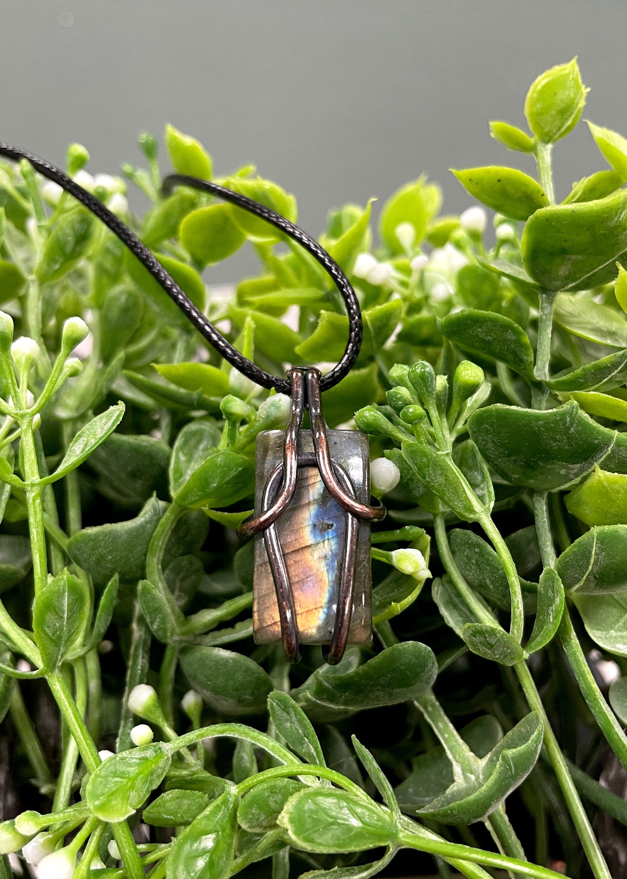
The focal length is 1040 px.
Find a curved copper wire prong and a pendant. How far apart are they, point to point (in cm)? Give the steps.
Curved copper wire prong: at (281, 574), depth ≈ 14.6 cm
Pendant: at (312, 532), depth ≈ 15.2 cm
Difference across the image ≈ 0.7 cm
Depth difference = 15.2 - 14.6 = 0.6 cm
Total distance = √(difference across the image² + depth difference²) = √(0.7² + 0.6²) = 0.9 cm
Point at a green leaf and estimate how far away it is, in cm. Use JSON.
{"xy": [538, 444], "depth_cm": 14.8}
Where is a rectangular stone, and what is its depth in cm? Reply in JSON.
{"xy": [313, 543], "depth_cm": 15.1}
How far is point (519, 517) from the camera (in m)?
0.18
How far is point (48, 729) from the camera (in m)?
0.17
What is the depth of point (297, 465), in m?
0.15
